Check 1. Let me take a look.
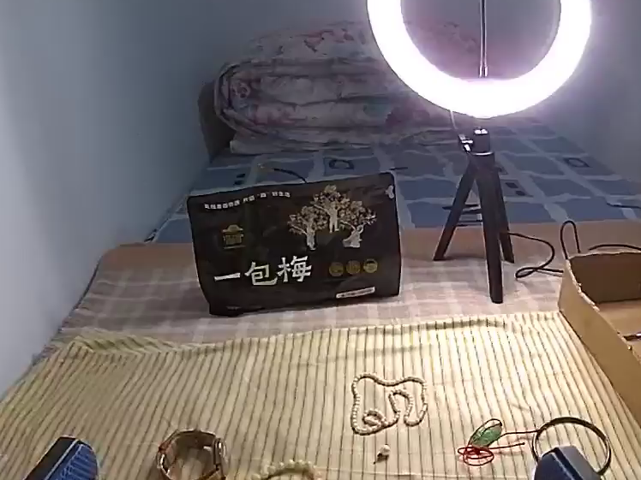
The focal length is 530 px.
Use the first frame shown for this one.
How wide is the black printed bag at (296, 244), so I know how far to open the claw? 0.144m
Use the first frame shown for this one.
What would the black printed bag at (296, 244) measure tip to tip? 0.242m
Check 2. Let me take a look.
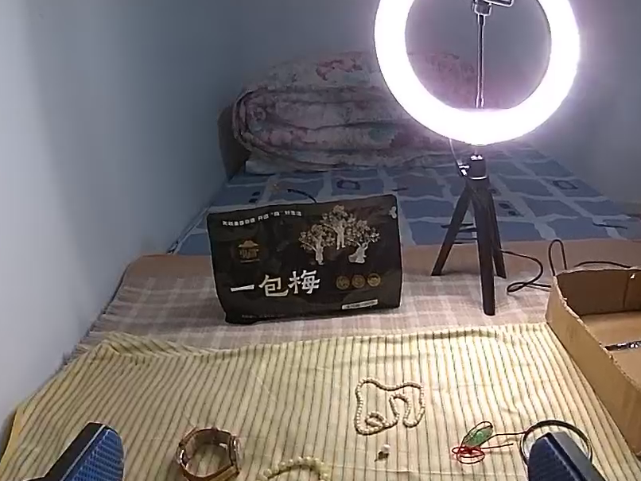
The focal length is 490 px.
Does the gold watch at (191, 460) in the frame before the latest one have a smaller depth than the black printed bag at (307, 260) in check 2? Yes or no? Yes
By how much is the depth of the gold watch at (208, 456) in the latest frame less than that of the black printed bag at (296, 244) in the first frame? 0.181m
